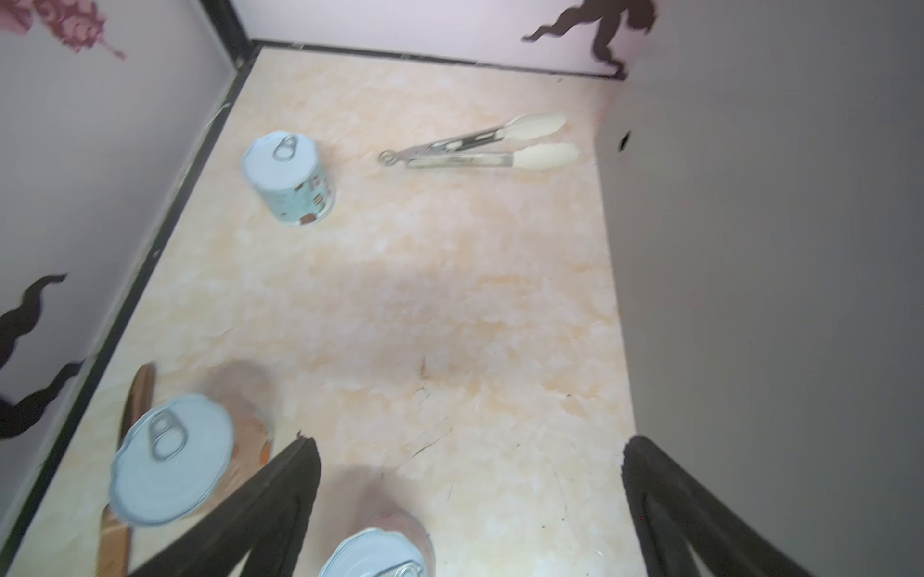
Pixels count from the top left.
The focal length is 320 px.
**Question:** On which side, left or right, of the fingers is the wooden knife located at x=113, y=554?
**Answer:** left

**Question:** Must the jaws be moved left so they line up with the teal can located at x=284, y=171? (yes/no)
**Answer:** yes

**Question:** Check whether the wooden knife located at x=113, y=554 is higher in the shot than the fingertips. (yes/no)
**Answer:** no

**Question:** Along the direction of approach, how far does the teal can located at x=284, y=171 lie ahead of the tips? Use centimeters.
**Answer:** 27.8 cm

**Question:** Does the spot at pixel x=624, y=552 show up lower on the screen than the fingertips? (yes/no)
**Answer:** yes

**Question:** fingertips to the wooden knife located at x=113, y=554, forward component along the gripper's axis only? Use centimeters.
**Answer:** 6.9 cm

